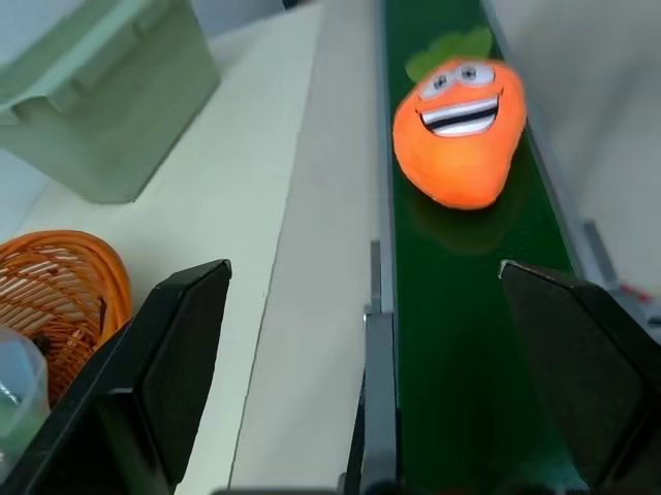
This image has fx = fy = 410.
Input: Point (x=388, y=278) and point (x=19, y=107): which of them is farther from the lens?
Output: Point (x=19, y=107)
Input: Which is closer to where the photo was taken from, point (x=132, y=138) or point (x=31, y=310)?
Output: Point (x=31, y=310)
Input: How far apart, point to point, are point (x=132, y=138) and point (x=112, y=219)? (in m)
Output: 0.099 metres
